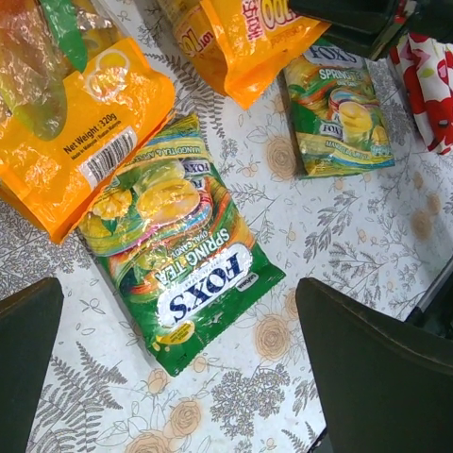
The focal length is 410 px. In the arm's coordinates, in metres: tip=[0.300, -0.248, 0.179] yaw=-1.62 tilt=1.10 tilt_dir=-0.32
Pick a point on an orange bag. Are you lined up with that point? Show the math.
Orange bag: at (242, 37)
Going straight down, the gripper lands at: (78, 289)
Error right in the picture ≈ 0.102 m
Error up in the picture ≈ 0.191 m
Picture right, in the arm's axes = (cos(yaw), sin(yaw)) = (cos(-1.62), sin(-1.62)) = (-0.049, -0.999)
Picture up, in the arm's axes = (-sin(yaw), cos(yaw)) = (0.999, -0.049)
Move = error right × picture right + error up × picture up = 0.102 × (-0.049, -0.999) + 0.191 × (0.999, -0.049) = (0.186, -0.111) m
Goal = tip + move = (0.300, -0.248) + (0.186, -0.111) = (0.486, -0.359) m
Distance to move = √(0.186² + (-0.111)²) = 0.217 m
Lined up (within 0.02 m)? 0.217 ≥ 0.02, so no
